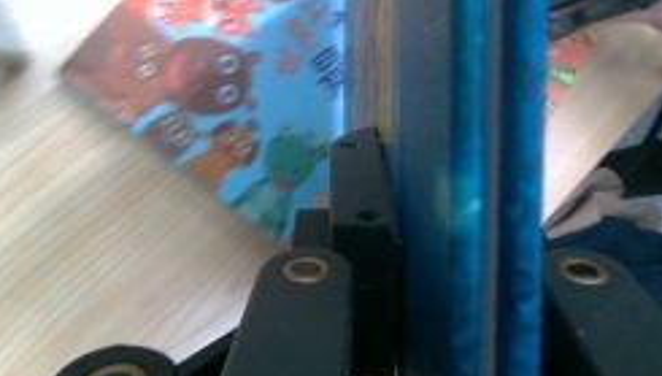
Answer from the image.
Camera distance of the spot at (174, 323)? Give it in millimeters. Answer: 331 mm
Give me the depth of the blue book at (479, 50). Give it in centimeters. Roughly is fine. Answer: 6 cm
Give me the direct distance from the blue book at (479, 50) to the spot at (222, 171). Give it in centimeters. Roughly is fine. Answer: 27 cm
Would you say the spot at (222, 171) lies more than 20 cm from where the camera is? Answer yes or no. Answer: yes
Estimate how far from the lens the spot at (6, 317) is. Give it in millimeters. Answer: 298 mm
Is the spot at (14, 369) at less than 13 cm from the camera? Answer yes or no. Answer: no
